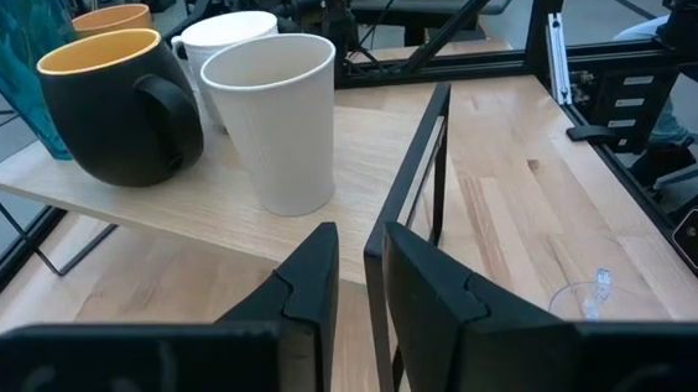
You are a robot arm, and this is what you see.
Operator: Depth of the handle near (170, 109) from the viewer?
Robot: 0.26 m
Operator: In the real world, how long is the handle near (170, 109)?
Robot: 0.06 m
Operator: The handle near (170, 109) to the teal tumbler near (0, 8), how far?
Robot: 0.17 m
